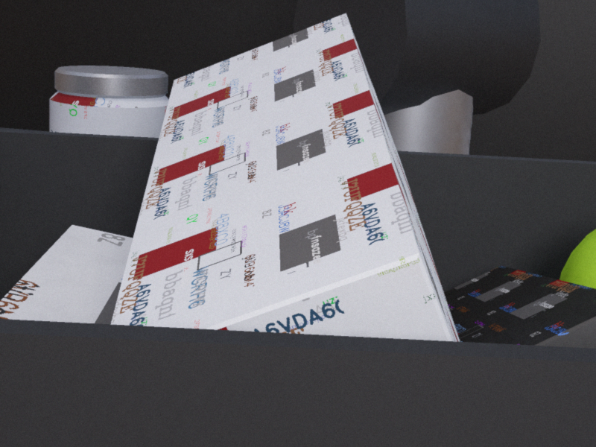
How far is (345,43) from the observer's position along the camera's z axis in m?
0.340

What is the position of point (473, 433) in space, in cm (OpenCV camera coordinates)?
(3.3, 4.0, 18.8)

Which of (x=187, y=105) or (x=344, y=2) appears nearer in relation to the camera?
(x=187, y=105)

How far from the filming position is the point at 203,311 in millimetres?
211

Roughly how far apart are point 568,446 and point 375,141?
0.097 m

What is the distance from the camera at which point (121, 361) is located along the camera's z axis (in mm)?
184

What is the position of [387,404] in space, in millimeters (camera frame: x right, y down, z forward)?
(17, 34, 187)

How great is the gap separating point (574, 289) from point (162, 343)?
0.558ft

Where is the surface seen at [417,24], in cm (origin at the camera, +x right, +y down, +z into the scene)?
(6.6, -11.0, 54.9)

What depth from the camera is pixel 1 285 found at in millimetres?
442

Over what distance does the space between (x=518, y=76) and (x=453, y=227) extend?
21.1cm

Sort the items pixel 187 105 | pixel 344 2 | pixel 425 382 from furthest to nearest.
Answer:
1. pixel 344 2
2. pixel 187 105
3. pixel 425 382

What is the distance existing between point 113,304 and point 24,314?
0.032m

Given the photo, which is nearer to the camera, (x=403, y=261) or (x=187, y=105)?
(x=403, y=261)

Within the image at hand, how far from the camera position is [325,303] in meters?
0.202

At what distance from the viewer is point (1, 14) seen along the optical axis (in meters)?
1.243

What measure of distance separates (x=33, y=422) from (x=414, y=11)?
1.343ft

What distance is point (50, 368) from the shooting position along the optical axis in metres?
0.184

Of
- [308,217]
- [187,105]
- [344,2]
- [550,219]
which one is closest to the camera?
[308,217]

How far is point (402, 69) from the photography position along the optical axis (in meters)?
0.554

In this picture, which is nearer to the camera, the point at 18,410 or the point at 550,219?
the point at 18,410

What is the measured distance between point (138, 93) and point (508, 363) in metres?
0.477

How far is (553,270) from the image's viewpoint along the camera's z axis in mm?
444
